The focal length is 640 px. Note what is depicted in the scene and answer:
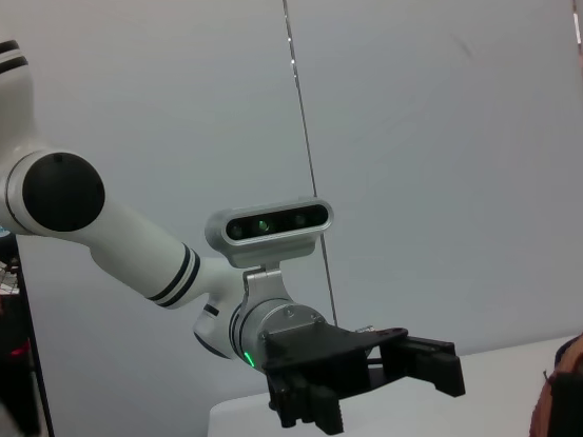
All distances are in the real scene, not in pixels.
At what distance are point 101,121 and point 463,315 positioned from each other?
1.861 feet

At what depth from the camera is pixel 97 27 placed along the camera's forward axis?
83.4 cm

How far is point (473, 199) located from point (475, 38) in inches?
8.64

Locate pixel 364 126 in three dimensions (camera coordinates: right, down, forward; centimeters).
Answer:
(10.0, -12.6, 87.4)

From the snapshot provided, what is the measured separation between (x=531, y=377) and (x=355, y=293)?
24.8 centimetres

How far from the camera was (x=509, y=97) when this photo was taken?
0.89 meters

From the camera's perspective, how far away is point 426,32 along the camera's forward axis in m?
0.87

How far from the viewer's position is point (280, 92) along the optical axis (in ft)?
2.83

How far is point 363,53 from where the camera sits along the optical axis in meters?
0.86

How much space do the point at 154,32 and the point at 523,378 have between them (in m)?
0.65

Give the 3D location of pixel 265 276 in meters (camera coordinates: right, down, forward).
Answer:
(-0.022, 0.048, 0.532)

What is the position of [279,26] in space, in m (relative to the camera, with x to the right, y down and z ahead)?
(-0.015, -0.255, 0.852)

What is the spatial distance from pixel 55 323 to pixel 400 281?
0.48 m

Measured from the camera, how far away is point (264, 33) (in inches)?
33.52

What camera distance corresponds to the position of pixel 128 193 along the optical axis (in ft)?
2.82

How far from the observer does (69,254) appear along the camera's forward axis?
85.6cm

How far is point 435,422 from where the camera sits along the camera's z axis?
0.73 metres

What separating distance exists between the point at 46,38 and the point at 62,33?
21mm
